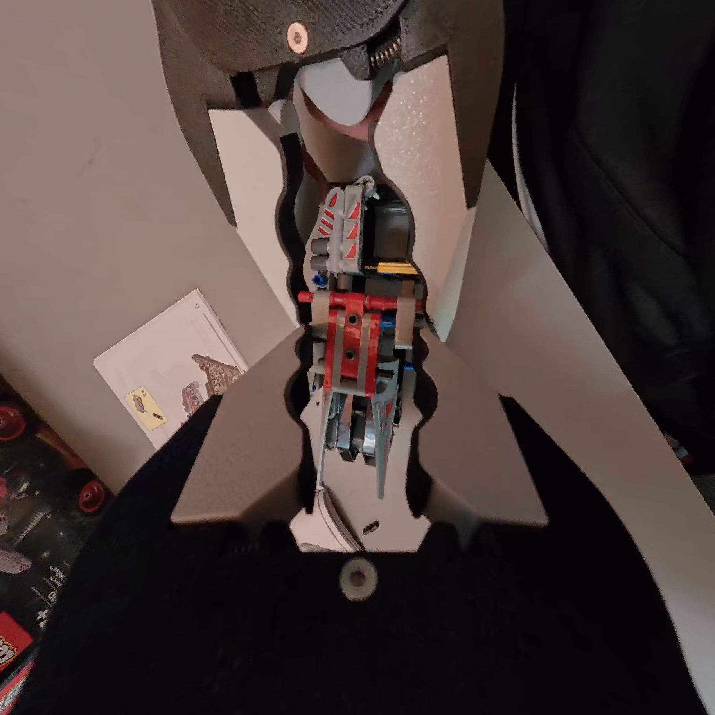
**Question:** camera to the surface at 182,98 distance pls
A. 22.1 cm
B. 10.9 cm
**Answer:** B

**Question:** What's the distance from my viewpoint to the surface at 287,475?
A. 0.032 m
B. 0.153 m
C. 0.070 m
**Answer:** C

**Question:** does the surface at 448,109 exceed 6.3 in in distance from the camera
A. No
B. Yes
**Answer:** A

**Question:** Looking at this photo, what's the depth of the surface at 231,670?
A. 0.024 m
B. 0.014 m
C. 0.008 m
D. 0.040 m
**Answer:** D

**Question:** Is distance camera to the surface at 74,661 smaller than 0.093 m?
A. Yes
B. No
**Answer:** A

